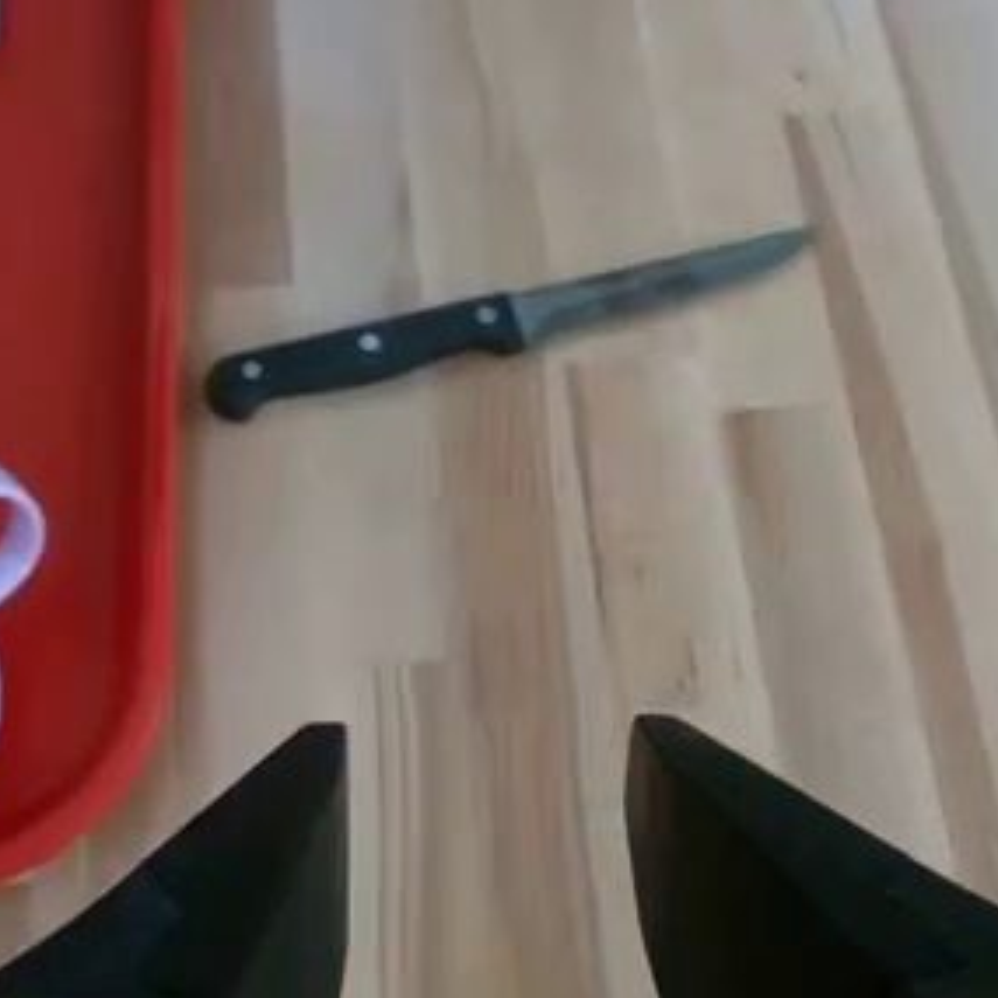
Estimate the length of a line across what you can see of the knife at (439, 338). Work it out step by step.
Real size ≈ 20.4 cm
Edges: (206, 395), (796, 253)
Size in pixels = √((796 - 206)² + (395 - 253)²) = 607 px
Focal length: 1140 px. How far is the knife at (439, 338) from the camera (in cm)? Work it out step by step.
Distance from the camera = focal length × real size / size in pixels = 1140 × 20.4 / 607 = 38.3 cm
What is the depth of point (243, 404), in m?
0.367
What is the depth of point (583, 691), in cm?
34.2
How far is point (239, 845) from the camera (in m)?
0.078
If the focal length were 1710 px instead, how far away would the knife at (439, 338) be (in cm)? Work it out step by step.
Distance from the camera = focal length × real size / size in pixels = 1710 × 20.4 / 607 = 57.5 cm
